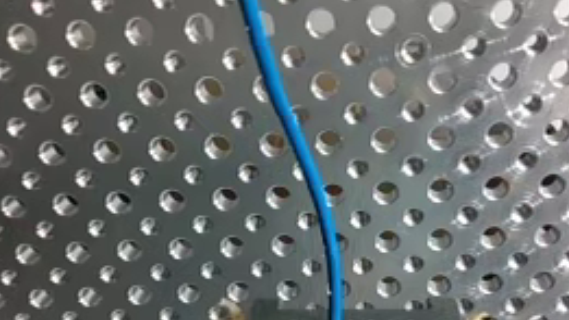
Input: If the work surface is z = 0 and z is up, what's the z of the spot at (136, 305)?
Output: It's 0.0 centimetres up.
